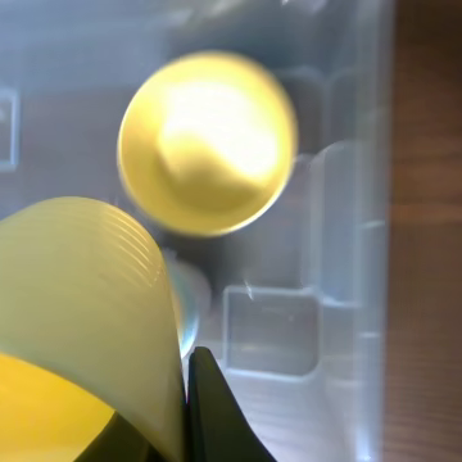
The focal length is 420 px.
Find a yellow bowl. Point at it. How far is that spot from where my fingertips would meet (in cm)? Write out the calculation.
Where the fingertips would meet: pixel (175, 382), depth: about 9.5 cm
Yellow bowl: pixel (207, 148), depth: about 31.2 cm
Ahead = object depth - fingertip depth = 31.2 - 9.5 = 21.7 cm
Right of the fingertips: about 2.4 cm
Down from the fingertips: about -9.5 cm
Straight-line distance = sqrt(ahead^2 + right^2 + down^2) = sqrt(21.7^2 + 2.4^2 + (-9.5)^2) = 23.8 cm
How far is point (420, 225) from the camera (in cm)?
30.1
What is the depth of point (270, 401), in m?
0.330
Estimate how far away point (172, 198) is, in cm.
31.7
